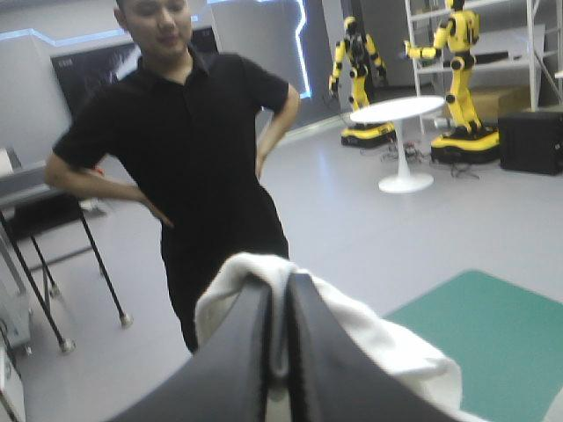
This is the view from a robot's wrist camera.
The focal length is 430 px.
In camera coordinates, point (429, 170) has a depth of 347 cm.
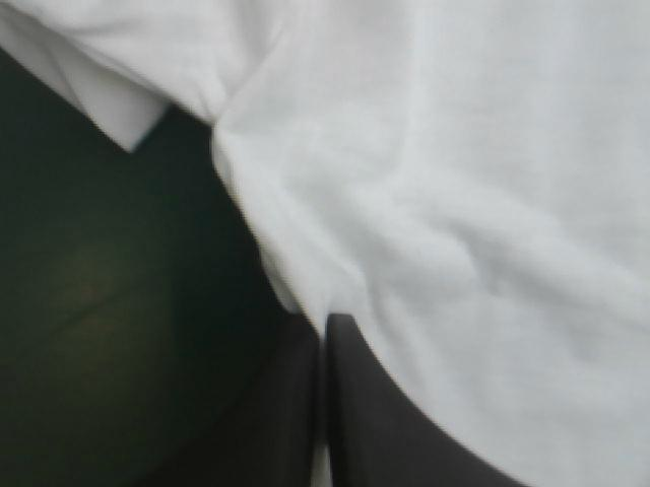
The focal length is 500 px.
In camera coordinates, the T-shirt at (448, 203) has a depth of 15 cm.
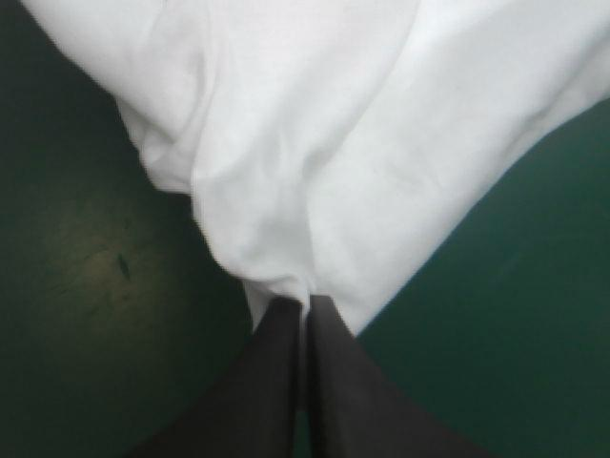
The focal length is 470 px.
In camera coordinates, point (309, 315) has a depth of 10 cm.
